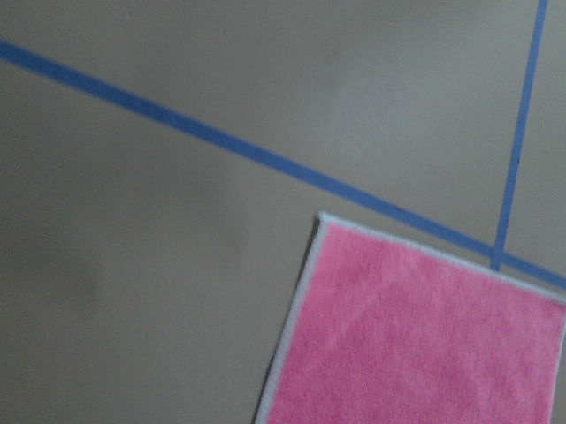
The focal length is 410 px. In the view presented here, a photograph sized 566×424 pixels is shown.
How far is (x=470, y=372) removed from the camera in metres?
0.309

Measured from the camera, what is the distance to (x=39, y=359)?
214 mm

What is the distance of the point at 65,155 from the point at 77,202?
2.7 centimetres

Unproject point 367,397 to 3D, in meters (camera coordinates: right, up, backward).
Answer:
(0.057, -0.124, -0.277)

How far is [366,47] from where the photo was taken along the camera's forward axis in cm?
30.3

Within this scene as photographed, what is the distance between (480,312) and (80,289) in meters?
0.281

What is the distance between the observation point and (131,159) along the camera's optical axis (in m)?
0.239

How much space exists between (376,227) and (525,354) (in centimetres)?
17.0

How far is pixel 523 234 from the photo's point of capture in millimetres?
343

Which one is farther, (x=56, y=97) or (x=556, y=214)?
(x=556, y=214)

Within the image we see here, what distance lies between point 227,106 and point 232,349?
0.498 ft

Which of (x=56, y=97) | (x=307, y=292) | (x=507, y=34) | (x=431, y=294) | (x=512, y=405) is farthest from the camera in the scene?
(x=507, y=34)

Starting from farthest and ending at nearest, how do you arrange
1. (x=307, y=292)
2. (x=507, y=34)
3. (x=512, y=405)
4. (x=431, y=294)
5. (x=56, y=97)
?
(x=507, y=34), (x=512, y=405), (x=431, y=294), (x=307, y=292), (x=56, y=97)

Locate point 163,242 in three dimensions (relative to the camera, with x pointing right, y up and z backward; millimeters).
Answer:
(-70, -17, -241)

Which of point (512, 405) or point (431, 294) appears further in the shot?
point (512, 405)

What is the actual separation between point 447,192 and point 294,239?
0.133 m

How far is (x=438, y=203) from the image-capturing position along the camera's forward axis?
1.031 feet

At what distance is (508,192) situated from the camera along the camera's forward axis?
1.118 ft

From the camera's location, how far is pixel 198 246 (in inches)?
9.77

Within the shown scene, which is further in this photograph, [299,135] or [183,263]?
[299,135]

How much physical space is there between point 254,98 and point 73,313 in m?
0.167

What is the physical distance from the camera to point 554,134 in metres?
0.366

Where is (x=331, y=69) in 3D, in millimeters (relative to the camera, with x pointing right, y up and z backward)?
(34, 103, -291)
